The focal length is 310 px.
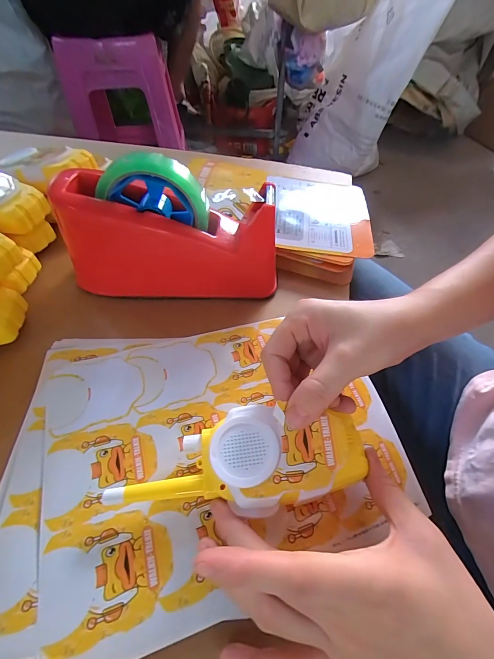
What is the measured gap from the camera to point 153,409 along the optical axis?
243mm

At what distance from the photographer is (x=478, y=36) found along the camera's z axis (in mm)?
1266

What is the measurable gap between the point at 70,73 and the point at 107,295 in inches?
37.20

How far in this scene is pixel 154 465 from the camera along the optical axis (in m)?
0.219

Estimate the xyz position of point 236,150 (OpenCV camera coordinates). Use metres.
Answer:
(-0.046, -0.807, 1.407)

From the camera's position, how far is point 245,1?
1.686 meters

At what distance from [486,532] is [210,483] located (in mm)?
244

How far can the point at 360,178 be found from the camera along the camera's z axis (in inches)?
50.41

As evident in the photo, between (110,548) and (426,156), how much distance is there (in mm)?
1756

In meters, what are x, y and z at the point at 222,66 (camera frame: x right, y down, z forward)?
(-0.114, -1.215, 1.451)

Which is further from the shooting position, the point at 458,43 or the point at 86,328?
the point at 458,43

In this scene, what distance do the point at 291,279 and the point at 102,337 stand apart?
20.6 cm

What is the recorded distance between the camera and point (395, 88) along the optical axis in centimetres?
99.0

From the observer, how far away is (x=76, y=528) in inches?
7.59

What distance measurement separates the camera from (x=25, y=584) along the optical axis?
6.92 inches

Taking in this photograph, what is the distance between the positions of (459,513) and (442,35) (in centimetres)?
169.7

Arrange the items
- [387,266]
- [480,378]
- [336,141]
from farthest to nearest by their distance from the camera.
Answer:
[336,141] > [387,266] > [480,378]

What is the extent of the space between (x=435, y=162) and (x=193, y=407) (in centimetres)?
163.6

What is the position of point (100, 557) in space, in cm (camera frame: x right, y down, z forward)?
(-8.8, 13.8, 18.5)

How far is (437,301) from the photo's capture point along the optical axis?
8.21 inches

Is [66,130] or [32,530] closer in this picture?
[32,530]

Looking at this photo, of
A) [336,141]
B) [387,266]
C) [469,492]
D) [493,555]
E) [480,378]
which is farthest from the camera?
[336,141]

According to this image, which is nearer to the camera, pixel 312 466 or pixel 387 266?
pixel 312 466
